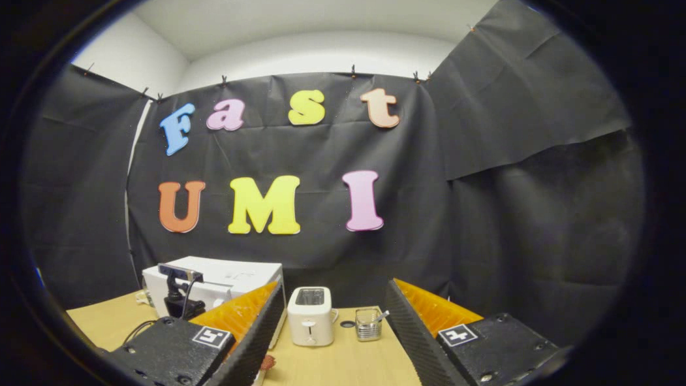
| the point at (360,174) depth value | 96.9 cm |
| the point at (256,86) or the point at (294,324) in front | The point at (294,324) |
| camera depth of the point at (335,299) | 85.4 cm |
| the point at (301,255) camera distance | 88.0 cm |
| lens-to-point at (433,160) distance | 99.8 cm |
| the point at (483,209) depth from viewpoint | 73.6 cm |
